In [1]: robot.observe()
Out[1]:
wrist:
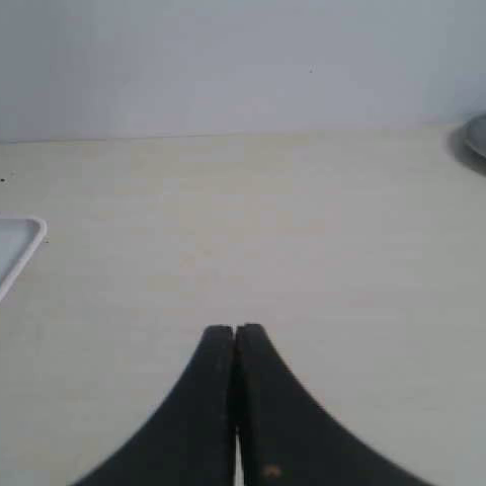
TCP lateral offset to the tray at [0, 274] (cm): left 19.7
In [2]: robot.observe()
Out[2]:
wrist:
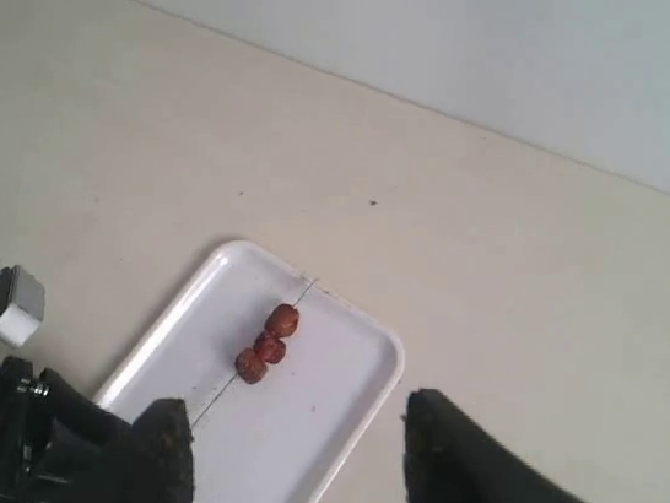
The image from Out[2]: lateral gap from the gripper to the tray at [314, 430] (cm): right 2.3
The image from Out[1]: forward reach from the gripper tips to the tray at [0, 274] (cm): 30.1
